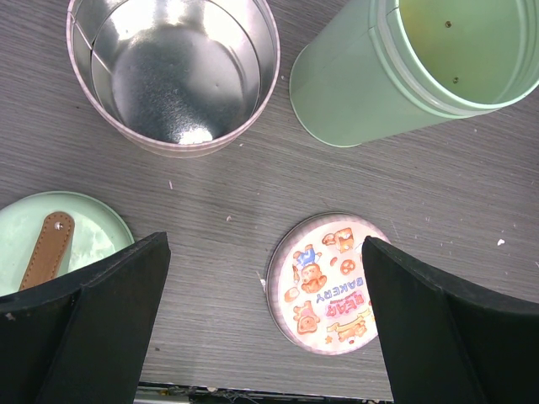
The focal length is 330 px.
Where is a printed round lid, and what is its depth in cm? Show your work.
Position in the image: (318, 302)
Edge pixels: (316, 352), (332, 213)
Apparent size = √((332 - 316)² + (352 - 213)²) = 140 px
Actual size ≈ 12.9 cm
Depth = focal length × actual size / apparent size = 330 × 12.9 / 140 = 30.4 cm
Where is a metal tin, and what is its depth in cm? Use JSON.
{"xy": [178, 73], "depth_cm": 27.3}
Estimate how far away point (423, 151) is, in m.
0.341
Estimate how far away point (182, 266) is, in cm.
28.1
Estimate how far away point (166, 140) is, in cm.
27.2
